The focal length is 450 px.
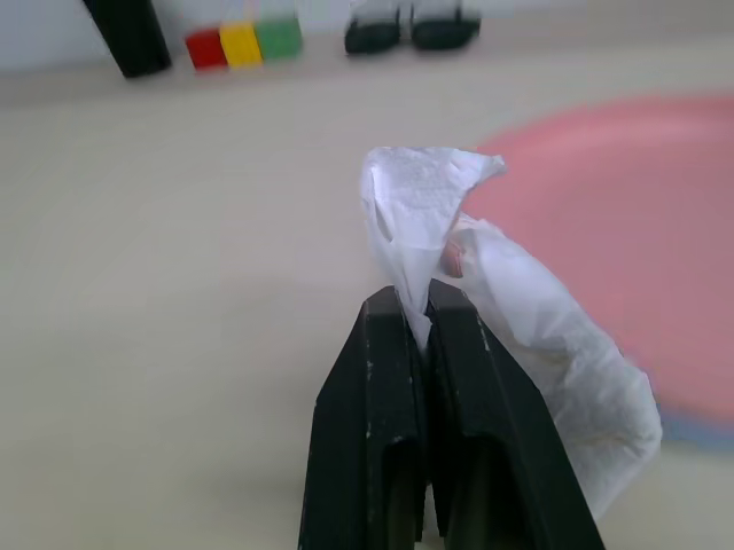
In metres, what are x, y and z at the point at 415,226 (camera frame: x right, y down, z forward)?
(0.010, -0.009, 0.081)

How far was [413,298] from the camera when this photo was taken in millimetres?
77

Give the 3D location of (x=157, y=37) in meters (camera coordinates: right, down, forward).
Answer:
(-0.245, -0.286, 0.539)

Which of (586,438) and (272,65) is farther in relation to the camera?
(272,65)

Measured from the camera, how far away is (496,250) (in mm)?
93

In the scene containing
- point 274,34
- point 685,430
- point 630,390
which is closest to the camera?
point 630,390

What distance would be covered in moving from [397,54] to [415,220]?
443mm

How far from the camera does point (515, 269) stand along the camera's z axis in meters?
0.089

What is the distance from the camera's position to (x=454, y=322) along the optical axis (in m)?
0.072

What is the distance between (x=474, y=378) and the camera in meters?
0.063

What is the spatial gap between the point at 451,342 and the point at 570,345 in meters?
0.027

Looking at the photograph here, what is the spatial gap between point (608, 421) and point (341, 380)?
4.9cm

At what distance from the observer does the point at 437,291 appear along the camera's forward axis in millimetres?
81

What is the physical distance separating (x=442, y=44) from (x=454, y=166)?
41.0 cm

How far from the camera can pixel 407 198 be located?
0.085 metres

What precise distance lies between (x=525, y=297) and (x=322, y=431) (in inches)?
1.84

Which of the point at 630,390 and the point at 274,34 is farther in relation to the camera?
the point at 274,34

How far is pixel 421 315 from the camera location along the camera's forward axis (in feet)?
0.247

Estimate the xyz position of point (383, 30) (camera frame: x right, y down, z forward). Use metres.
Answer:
(0.023, -0.255, 0.469)

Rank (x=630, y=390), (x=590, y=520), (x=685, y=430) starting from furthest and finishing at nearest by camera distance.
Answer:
1. (x=685, y=430)
2. (x=630, y=390)
3. (x=590, y=520)

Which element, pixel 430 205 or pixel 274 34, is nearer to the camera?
pixel 430 205

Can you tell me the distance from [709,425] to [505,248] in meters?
0.084

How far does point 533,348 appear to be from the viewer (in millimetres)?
84
